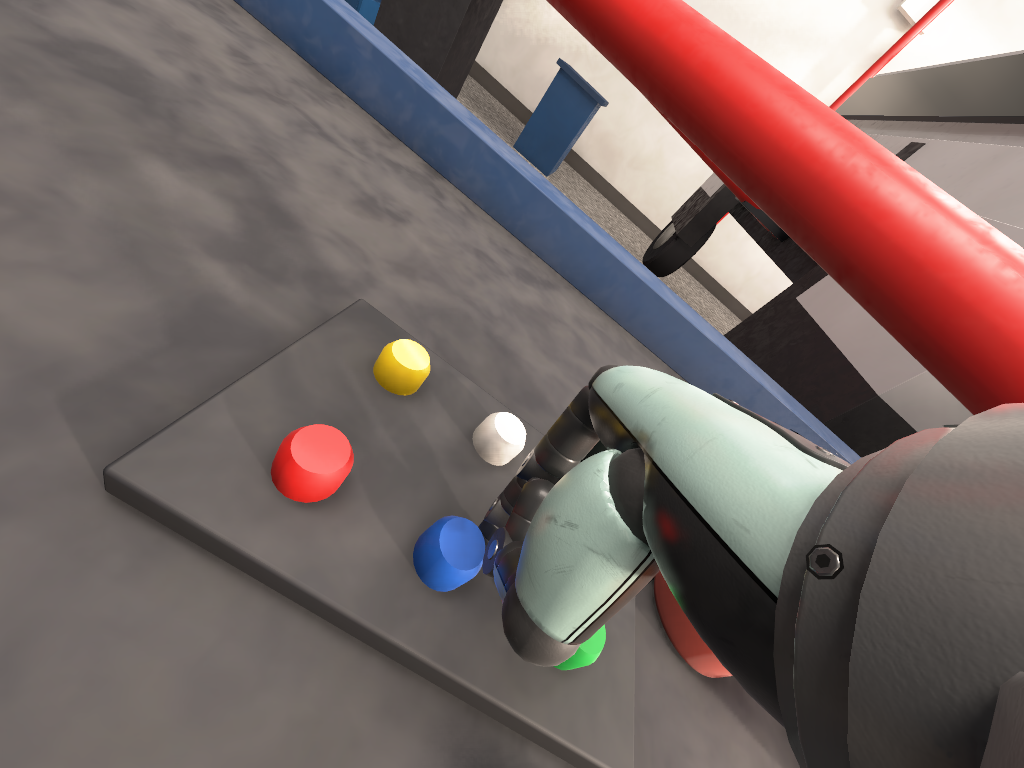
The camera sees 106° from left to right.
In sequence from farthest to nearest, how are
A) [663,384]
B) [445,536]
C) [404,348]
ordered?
[404,348], [445,536], [663,384]

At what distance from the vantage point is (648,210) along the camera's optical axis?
5.818m

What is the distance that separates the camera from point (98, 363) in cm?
14.8

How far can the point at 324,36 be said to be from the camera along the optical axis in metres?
0.404

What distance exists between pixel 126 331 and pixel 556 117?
491.4cm

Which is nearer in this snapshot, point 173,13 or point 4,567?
point 4,567

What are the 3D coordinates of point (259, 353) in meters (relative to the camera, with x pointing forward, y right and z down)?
(0.188, -0.121, -0.015)

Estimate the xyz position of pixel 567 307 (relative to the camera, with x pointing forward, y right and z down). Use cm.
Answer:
(43.3, 6.1, -8.5)

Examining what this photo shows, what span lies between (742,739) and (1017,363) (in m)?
0.659

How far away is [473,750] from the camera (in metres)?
0.143

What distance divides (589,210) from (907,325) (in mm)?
4589

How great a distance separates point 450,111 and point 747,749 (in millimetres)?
560

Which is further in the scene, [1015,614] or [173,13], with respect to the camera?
[173,13]

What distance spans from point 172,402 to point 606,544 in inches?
6.75

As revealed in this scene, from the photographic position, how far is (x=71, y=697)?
0.101 metres

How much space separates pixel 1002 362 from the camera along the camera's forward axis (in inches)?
20.82

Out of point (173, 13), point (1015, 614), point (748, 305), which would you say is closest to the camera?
point (1015, 614)

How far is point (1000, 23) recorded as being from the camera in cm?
404.2

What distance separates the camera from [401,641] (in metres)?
0.136

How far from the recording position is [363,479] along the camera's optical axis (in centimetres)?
16.3

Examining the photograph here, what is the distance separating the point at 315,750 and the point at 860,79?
6.817m

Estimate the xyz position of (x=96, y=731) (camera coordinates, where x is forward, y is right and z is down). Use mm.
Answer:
(100, -106, 89)

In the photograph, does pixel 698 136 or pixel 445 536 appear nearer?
pixel 445 536
